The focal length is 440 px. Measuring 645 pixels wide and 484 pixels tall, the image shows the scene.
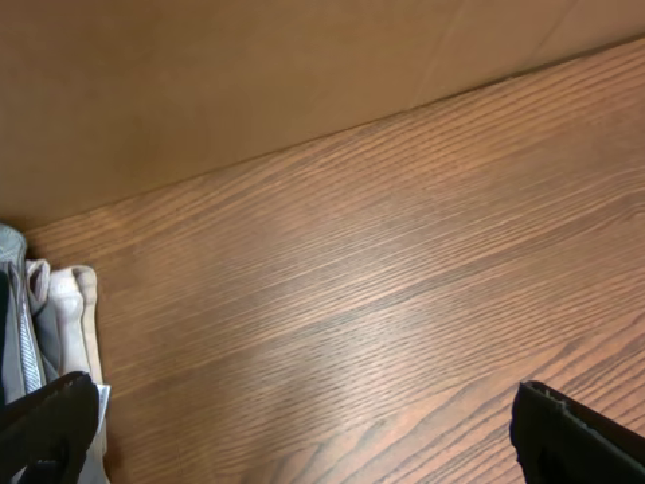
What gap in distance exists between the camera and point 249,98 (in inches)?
12.21

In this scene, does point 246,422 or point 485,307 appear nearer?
point 246,422

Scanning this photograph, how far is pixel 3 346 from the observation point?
27.0 centimetres

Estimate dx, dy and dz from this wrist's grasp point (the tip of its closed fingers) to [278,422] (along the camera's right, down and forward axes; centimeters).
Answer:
(-3.1, 11.1, 25.3)

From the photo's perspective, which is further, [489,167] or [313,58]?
[489,167]

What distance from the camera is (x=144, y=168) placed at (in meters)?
0.349

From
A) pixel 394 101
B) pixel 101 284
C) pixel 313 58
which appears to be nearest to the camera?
pixel 313 58

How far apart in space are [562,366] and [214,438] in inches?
11.66

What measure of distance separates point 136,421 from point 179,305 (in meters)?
0.097

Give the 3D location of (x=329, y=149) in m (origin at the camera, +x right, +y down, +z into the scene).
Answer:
(0.007, -0.088, 0.421)

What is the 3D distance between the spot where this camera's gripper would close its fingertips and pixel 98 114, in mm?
242

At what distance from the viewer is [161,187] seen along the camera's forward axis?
1.304 feet

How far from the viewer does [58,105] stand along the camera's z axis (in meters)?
0.241

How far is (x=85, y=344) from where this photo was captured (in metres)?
0.340

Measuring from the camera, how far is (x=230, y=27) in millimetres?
237

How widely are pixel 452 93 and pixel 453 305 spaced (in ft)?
0.694

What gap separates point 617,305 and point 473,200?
0.509ft

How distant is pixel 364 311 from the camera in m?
0.379

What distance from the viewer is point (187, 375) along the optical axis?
354 mm

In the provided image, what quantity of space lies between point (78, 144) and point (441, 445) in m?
0.351

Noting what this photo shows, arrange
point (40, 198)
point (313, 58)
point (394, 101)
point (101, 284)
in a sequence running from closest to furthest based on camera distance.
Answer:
point (313, 58) → point (40, 198) → point (101, 284) → point (394, 101)

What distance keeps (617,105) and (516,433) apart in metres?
0.482

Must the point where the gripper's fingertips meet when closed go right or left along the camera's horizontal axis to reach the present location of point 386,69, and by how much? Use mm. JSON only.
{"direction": "right", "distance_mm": 54}

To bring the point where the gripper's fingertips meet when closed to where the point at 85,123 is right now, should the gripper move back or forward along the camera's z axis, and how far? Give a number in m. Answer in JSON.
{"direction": "forward", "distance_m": 0.170}

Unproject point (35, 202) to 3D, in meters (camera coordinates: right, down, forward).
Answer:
(-0.225, -0.031, 0.332)

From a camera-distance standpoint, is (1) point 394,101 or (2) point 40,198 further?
(1) point 394,101

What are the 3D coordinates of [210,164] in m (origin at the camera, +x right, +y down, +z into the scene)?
(-0.100, -0.069, 0.386)
